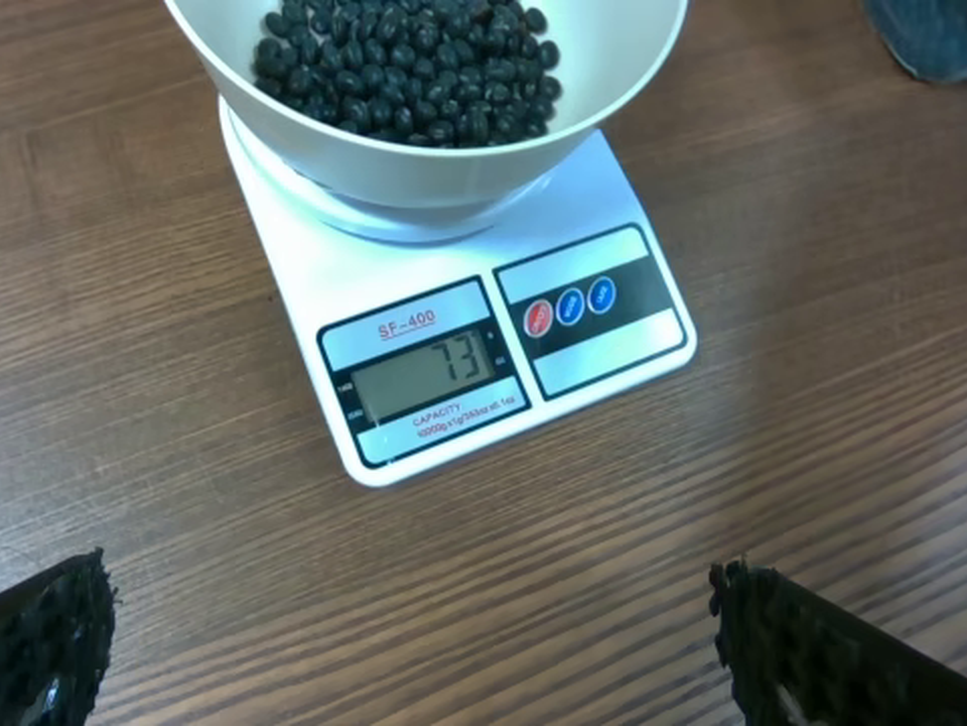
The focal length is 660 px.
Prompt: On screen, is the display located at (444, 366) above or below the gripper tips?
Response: Above.

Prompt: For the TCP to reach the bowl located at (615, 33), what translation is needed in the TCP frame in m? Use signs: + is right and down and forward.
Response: (+0.07, -0.08, +0.19)

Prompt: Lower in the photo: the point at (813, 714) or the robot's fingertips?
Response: The point at (813, 714).

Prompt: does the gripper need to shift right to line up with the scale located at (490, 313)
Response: Yes.

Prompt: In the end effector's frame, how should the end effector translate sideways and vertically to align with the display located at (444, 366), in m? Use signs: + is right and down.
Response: (+0.01, +0.04)

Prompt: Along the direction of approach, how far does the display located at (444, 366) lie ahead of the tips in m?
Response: 0.15

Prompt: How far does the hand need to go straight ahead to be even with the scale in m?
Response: 0.17

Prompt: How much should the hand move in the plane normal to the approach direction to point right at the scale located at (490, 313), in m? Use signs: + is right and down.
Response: (+0.02, +0.02)

